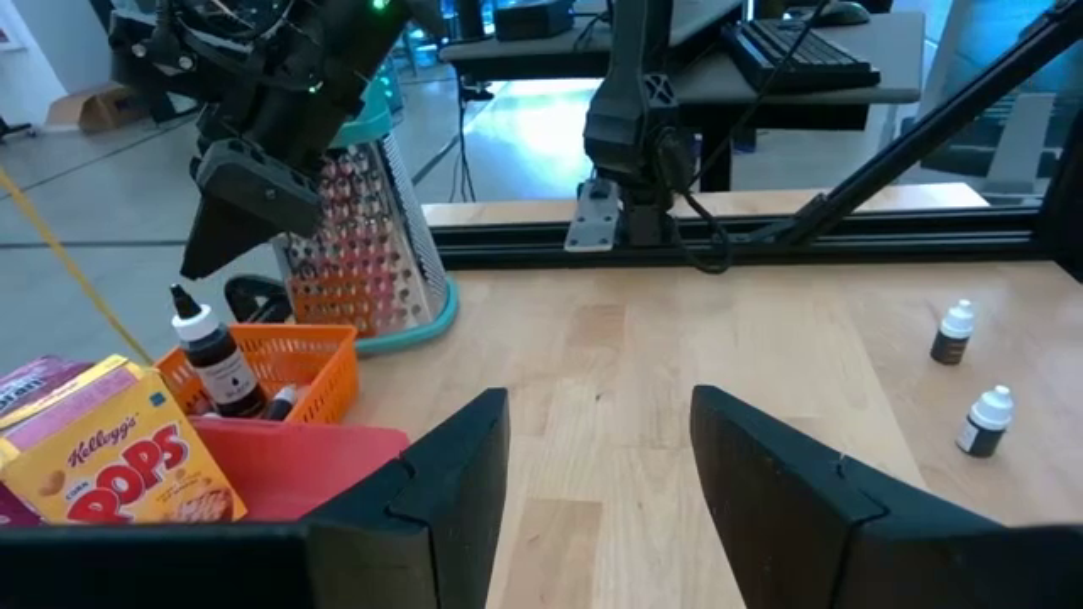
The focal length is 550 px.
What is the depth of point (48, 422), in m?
0.262
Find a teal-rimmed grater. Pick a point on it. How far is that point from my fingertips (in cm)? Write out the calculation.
Where the fingertips would meet: at (597, 406), depth ≈ 11.0 cm
Teal-rimmed grater: at (366, 237), depth ≈ 45.7 cm
Ahead = object depth - fingertip depth = 45.7 - 11.0 = 34.7 cm
Right of the fingertips ≈ -16.0 cm
Down from the fingertips ≈ -8.0 cm
Straight-line distance = sqrt(ahead^2 + right^2 + down^2) = sqrt(34.7^2 + (-16.0)^2 + (-8.0)^2) = 39.0 cm
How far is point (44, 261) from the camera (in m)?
2.993
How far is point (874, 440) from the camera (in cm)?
34.4
